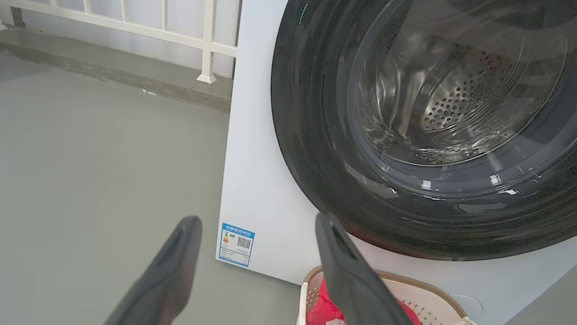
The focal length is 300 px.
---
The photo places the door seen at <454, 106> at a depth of 39.1 cm.
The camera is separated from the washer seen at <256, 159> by 44.7 cm.
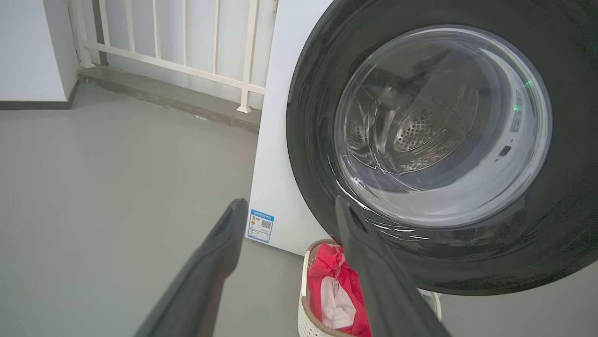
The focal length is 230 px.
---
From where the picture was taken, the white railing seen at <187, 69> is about 115.0 cm away.
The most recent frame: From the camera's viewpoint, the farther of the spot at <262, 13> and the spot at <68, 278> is the spot at <262, 13>.
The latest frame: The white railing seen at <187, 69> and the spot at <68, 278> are 100.6 cm apart.
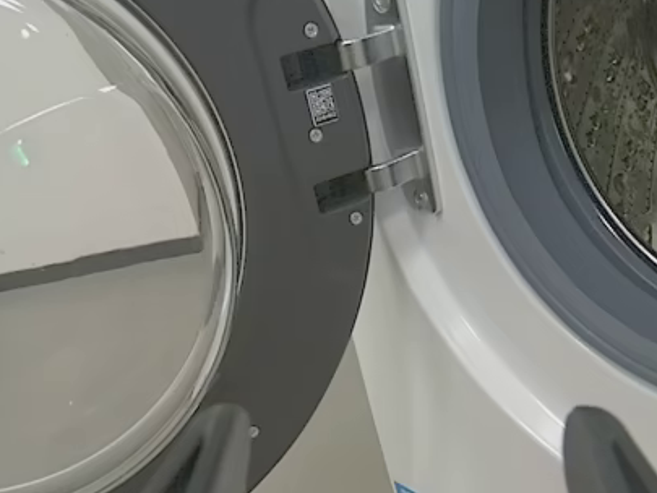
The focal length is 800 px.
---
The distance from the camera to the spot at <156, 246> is 41.6 cm.
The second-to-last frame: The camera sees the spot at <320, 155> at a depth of 45.9 cm.
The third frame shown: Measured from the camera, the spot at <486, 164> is 43.6 cm away.
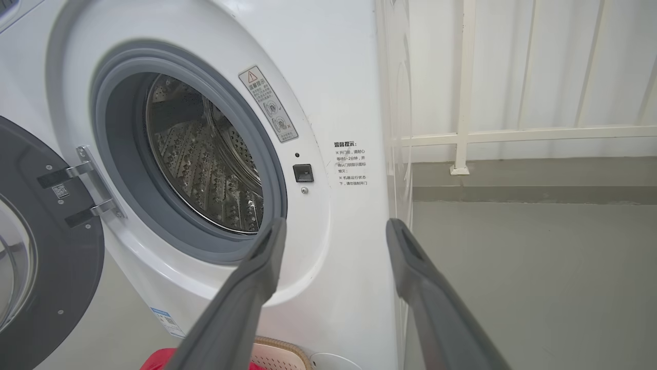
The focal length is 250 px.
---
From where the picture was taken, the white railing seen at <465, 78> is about 77.2 cm away.
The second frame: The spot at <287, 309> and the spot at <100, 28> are 157.1 cm apart.
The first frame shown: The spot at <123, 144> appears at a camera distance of 85.1 cm.
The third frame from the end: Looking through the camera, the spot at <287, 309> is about 49.5 cm away.
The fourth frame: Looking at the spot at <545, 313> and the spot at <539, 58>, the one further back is the spot at <539, 58>.
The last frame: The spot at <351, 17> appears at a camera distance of 18.2 cm.
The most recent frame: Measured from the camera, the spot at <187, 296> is 45.9 cm away.
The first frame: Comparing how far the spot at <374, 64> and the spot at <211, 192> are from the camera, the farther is the spot at <211, 192>.
